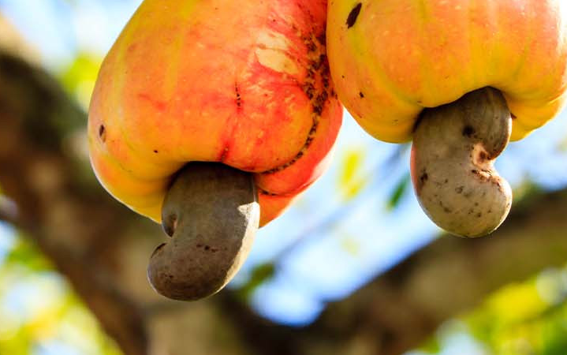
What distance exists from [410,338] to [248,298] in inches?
18.1

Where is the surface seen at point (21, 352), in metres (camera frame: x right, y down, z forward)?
(-0.81, 0.54, 3.66)

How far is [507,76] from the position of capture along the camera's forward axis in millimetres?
736

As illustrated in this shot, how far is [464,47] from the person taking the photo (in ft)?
2.36

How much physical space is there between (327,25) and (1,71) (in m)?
1.96

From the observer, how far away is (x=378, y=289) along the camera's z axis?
8.87 ft

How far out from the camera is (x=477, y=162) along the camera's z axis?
0.73m

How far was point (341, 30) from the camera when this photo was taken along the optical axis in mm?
759

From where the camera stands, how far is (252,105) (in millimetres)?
770

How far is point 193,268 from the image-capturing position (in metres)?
0.75

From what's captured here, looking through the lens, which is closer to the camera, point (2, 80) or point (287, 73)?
point (287, 73)

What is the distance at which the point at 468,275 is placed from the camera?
8.69 feet

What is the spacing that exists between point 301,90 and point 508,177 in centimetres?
173

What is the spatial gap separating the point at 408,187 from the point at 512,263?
0.99 ft

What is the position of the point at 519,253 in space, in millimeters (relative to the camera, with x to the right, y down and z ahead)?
(533, 172, 2636)

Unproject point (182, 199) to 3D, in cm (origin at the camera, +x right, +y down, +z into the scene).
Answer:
(-7, 1, 80)

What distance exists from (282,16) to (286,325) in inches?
75.4

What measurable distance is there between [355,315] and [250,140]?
1.93m

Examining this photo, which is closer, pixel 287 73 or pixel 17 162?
pixel 287 73

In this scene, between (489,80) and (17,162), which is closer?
(489,80)

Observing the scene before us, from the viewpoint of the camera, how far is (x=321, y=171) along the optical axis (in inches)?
33.9
